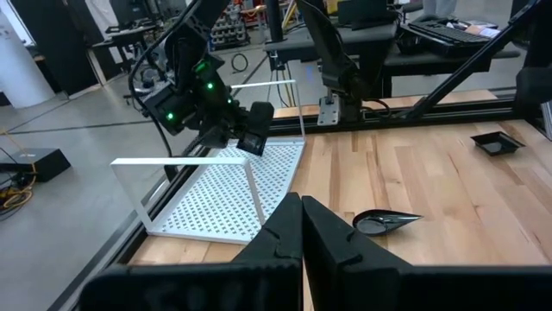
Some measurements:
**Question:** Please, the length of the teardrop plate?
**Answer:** 80 mm.

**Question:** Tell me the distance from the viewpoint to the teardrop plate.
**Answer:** 405 mm from the camera.

